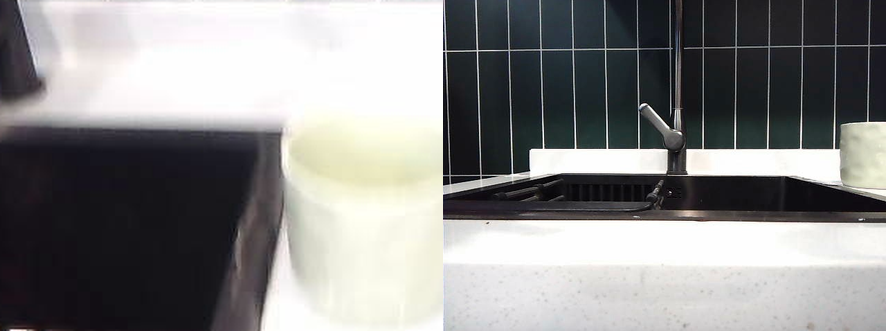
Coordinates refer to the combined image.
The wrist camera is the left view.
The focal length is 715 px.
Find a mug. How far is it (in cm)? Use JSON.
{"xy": [377, 219], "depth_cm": 31.5}
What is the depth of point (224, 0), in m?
0.607
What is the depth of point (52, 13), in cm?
62.0
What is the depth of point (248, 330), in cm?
35.9
